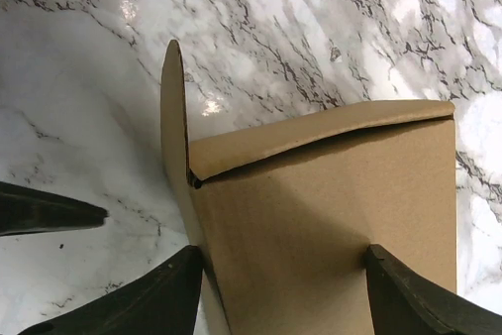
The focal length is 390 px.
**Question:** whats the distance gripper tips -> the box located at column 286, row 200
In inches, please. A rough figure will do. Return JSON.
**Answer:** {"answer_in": 1}

